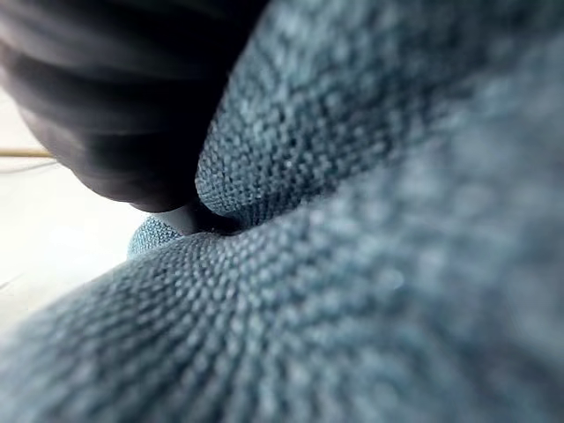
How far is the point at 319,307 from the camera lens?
6.7 centimetres

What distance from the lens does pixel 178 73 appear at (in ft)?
0.132

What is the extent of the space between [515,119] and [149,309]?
0.091 metres

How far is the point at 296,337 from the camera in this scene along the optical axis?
6.4 cm

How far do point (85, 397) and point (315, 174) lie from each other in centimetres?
6.4

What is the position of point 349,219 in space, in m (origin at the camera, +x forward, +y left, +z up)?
(0.071, -0.020, 0.001)

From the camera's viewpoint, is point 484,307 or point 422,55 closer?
point 422,55

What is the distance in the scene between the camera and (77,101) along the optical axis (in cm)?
7.5

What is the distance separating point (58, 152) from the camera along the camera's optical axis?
0.290ft

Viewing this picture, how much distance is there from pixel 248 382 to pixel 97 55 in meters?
0.089

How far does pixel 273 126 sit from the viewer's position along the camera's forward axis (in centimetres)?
7.5

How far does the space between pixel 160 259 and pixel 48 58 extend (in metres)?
0.063

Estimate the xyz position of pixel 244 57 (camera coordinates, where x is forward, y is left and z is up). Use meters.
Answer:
(0.064, 0.007, 0.040)

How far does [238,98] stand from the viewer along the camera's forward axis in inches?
2.85

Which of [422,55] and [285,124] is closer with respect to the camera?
[422,55]

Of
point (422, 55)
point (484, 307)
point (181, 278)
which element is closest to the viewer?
point (422, 55)

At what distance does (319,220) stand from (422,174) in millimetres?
28

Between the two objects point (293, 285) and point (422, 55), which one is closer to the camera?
point (422, 55)

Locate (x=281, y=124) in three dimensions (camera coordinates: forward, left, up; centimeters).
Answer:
(7.3, -0.2, 2.7)

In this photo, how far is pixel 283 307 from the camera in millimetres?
70

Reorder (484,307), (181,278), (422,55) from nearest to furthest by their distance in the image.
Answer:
1. (422,55)
2. (484,307)
3. (181,278)

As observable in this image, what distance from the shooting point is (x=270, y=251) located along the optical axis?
7.8 cm
